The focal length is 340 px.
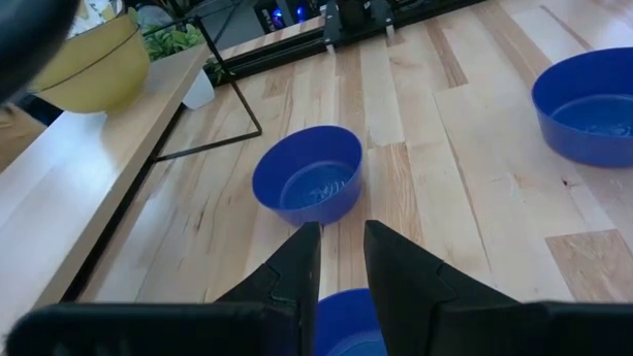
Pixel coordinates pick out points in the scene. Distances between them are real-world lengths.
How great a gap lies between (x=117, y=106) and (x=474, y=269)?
36.6 centimetres

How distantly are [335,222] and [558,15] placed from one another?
42.6 cm

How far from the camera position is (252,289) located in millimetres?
63

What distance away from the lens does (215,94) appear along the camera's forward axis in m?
0.67

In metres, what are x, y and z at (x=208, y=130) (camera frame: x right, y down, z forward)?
(-0.188, -0.082, 0.577)

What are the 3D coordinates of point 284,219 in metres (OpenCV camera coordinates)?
(-0.034, 0.043, 0.350)

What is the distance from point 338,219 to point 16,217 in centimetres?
27.7

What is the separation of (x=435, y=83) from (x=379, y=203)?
0.687 ft

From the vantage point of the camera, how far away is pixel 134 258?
411mm

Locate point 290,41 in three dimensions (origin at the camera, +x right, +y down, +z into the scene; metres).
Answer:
(-0.052, -0.274, 0.673)

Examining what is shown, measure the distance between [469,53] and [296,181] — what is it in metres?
0.30

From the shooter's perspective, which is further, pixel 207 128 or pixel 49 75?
pixel 207 128

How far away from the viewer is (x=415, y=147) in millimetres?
377

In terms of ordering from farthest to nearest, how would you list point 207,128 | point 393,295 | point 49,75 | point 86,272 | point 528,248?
point 207,128
point 86,272
point 49,75
point 528,248
point 393,295

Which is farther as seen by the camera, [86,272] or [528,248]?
[86,272]

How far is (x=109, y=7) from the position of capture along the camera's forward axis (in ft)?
1.05

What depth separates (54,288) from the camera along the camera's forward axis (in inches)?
7.54

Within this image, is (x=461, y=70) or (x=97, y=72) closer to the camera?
(x=97, y=72)

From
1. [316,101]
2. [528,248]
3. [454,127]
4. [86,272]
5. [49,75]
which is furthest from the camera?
[316,101]

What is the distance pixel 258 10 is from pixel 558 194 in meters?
2.74

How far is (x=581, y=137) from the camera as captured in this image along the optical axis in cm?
26.8

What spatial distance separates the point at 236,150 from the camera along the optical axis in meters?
0.50

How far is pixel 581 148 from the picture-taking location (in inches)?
10.87
